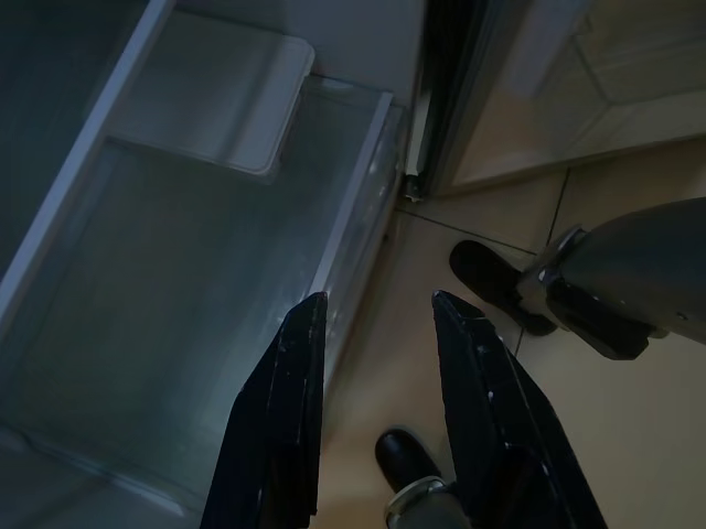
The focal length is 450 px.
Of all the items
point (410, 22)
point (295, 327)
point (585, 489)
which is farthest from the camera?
point (410, 22)

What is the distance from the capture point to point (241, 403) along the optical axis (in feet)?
0.241

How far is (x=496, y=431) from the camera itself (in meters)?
0.069

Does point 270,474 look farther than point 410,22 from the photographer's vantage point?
No

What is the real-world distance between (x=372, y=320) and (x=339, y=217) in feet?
1.097

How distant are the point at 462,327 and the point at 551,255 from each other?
35.1cm

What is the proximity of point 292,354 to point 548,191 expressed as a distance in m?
0.730

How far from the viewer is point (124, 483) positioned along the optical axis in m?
0.419

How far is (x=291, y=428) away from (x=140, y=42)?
221 mm

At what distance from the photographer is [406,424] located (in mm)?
651

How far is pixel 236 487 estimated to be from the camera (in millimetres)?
63

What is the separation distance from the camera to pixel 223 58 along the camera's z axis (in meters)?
0.360

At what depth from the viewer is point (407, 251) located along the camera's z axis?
2.324 ft

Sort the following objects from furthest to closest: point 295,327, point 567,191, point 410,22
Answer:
point 567,191 > point 410,22 > point 295,327

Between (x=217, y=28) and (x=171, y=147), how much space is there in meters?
0.105

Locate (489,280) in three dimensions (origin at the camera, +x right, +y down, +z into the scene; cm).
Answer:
(19.3, 2.5, 65.7)

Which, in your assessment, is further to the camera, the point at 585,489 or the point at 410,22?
the point at 410,22

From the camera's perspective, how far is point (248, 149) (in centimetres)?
34.7

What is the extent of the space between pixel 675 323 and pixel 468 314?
24.2 centimetres

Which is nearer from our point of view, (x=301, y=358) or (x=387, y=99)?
(x=301, y=358)

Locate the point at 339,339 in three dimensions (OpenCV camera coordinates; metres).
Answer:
(-0.023, 0.100, 0.587)

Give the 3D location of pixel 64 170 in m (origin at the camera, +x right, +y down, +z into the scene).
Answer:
(-0.136, -0.043, 0.207)

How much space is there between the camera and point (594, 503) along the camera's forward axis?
6.2 centimetres
